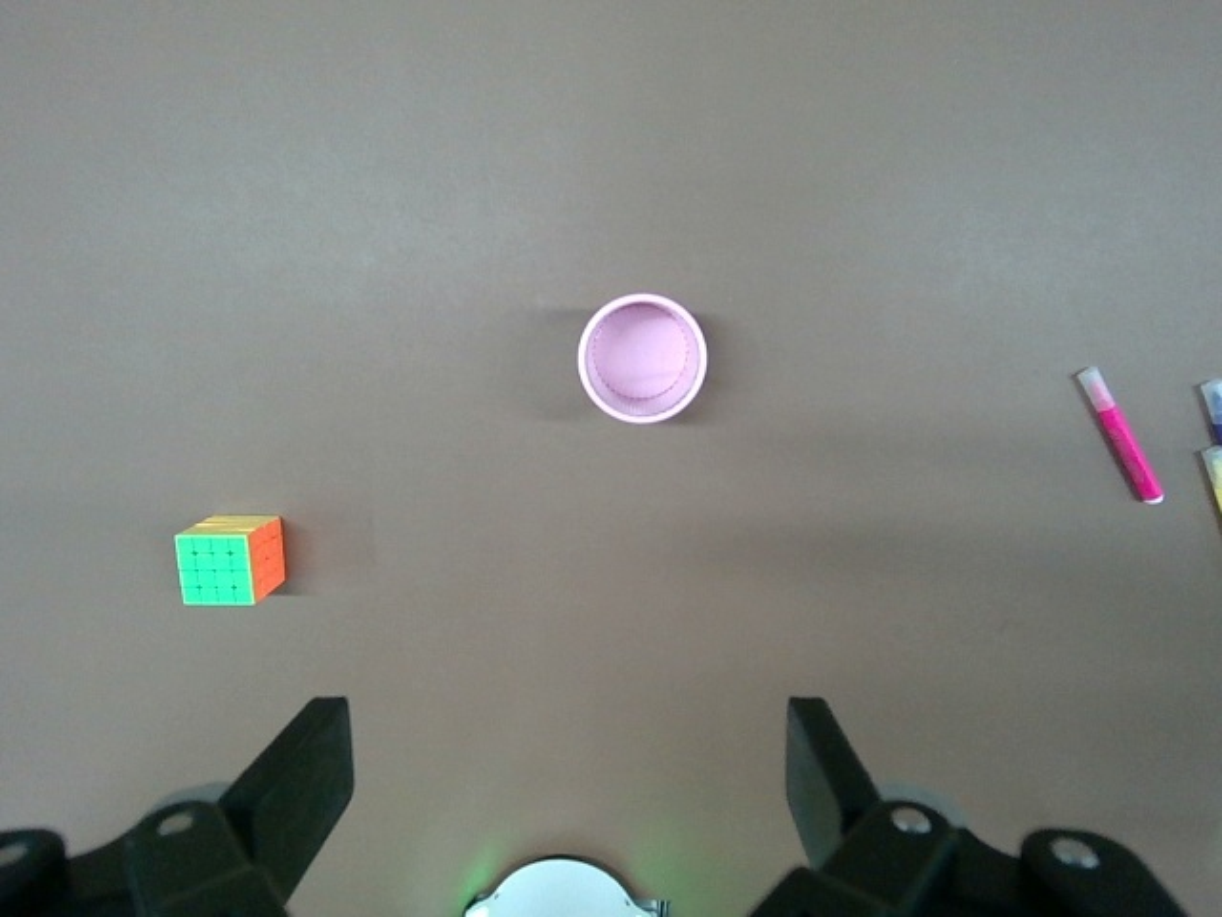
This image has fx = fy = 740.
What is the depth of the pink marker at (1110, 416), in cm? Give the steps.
Physical span ≈ 13.3 cm
Endpoints: (1086, 368), (1155, 503)
Apparent span = √((1155 − 1086)² + (503 − 368)²) = 152 px
Depth = focal length × physical span ÷ apparent span = 740 × 13.3 ÷ 152 = 64.8 cm
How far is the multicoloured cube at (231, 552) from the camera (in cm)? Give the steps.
Physical span ≈ 7.3 cm
Endpoints: (231, 516), (231, 604)
Apparent span = 604 − 516 = 88 px
Depth = focal length × physical span ÷ apparent span = 740 × 7.3 ÷ 88 = 61.4 cm
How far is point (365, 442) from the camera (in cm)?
62.9
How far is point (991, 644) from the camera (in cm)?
66.0
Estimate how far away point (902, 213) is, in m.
0.588
